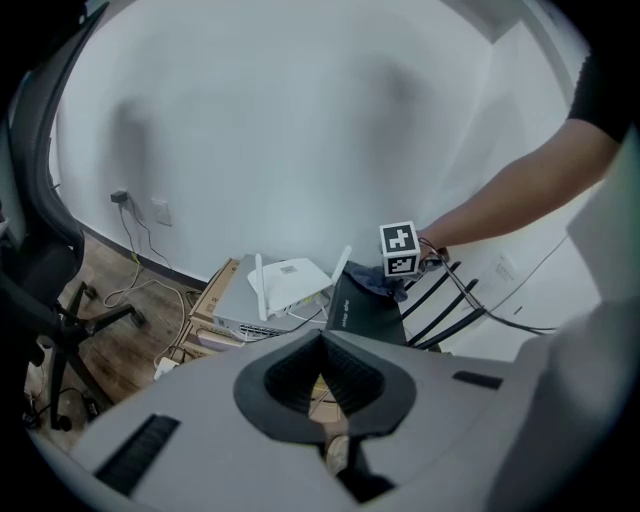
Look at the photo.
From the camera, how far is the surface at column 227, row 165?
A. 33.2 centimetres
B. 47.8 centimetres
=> A
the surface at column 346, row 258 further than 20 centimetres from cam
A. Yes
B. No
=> A
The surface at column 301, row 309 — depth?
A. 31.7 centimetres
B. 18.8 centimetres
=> A
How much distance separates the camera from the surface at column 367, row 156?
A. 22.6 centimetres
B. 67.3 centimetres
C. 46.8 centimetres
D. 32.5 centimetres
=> D
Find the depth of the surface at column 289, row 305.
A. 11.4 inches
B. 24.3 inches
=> A
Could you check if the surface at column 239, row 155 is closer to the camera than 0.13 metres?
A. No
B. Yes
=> A
